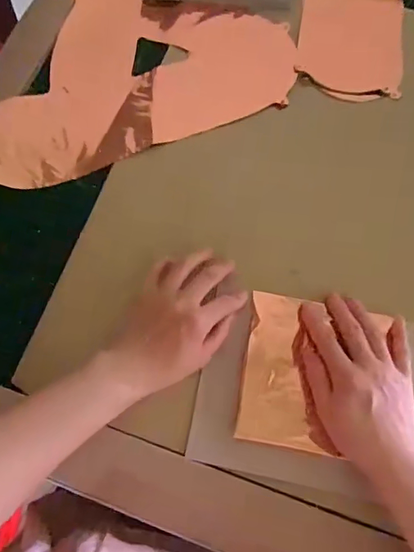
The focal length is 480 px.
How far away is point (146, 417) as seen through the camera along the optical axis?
423mm

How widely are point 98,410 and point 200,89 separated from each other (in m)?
0.374

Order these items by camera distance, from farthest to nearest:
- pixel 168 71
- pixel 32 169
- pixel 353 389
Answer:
pixel 168 71
pixel 32 169
pixel 353 389

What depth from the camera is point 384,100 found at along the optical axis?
56.5 centimetres

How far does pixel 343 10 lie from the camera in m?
0.614

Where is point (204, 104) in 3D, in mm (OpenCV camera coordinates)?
(-4, -198, 545)

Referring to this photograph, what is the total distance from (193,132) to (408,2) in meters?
0.369

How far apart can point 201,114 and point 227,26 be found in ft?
0.461

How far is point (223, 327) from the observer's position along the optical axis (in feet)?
1.436

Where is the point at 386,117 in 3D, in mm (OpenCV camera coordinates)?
(208, -185, 562)

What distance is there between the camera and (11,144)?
1.678 feet

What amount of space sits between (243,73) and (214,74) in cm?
3.4

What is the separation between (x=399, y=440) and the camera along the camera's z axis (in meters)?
0.397

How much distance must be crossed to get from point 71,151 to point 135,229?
12.2 cm

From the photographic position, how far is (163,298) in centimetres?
42.1

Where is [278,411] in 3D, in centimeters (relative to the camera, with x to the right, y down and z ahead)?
(6.3, 12.1, 43.6)

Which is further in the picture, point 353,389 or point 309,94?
point 309,94

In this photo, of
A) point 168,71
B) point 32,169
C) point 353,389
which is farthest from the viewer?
point 168,71

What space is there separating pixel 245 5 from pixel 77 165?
308mm

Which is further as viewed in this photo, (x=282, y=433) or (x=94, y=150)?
(x=94, y=150)

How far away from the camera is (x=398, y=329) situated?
18.08 inches

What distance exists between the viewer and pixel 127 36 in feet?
1.921
